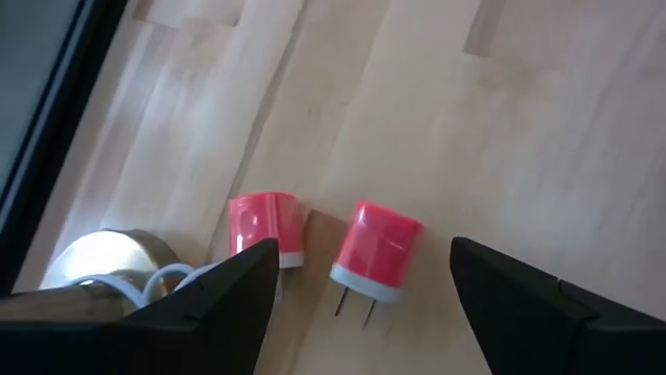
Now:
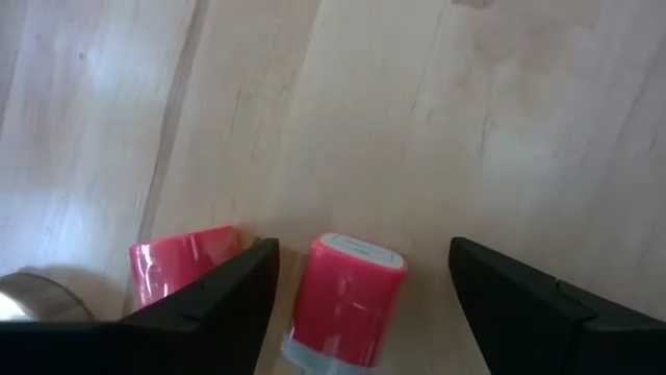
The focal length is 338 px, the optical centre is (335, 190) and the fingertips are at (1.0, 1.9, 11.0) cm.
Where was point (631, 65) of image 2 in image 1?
[589, 96]
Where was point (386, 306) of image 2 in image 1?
[409, 248]
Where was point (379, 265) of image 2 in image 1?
[405, 217]
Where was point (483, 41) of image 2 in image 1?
[485, 79]
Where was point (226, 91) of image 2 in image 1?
[301, 105]
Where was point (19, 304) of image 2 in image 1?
[139, 246]
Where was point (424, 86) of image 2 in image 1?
[442, 107]
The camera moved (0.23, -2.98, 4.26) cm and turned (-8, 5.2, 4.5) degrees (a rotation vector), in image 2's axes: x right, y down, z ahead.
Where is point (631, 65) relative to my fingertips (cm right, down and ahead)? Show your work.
Same point in image 1: (589, 96)
Lens distortion: small
With the camera's turn undone = (589, 96) rotated by (8, -5.2, -4.5) degrees = (546, 32)
Parallax in x = 546 − 631 = -85 px
Pixels from centre = 546 − 335 = 211 px
Depth = (focal length × move right − pixels from centre × move ahead) / parallax = (338 × 0.23 − 211 × 4.26) / (-85) = (77.74 − 898.86) / (-85) = -821.12 / (-85) = 9.7 cm
Right of the camera = (x − centre x) × depth / focal length = (631 − 335) × 9.7 / 338 = 8.5 cm
Down from the camera = (y − centre y) × depth / focal length = (65 − 190) × 9.7 / 338 = -3.6 cm
From the fingertips = (right, down, depth) − fingertips = (8.5, -3.6, 9.7) − (1.0, 1.9, 11.0) = (7.5, -5.5, -1.3) cm
Between the fingers? no
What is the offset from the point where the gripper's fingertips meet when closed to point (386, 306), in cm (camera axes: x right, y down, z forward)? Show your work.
Same point in image 1: (409, 248)
Lens distortion: small
With the camera's turn undone = (409, 248) rotated by (8, -5.2, -4.5) degrees = (379, 195)
Parallax in y = 195 − 306 = -111 px
Pixels from centre = 195 − 190 = 5 px
Depth = (focal length × move down − pixels from centre × move ahead) / parallax = (338 × (-2.98) − 5 × 4.26) / (-111) = (-1007.24 − 21.3) / (-111) = -1028.54 / (-111) = 9.3 cm
Right of the camera = (x − centre x) × depth / focal length = (386 − 335) × 9.3 / 338 = 1.4 cm
Down from the camera = (y − centre y) × depth / focal length = (306 − 190) × 9.3 / 338 = 3.2 cm
From the fingertips = (right, down, depth) − fingertips = (1.4, 3.2, 9.3) − (1.0, 1.9, 11.0) = (0.4, 1.3, -1.7) cm
Between the fingers? yes
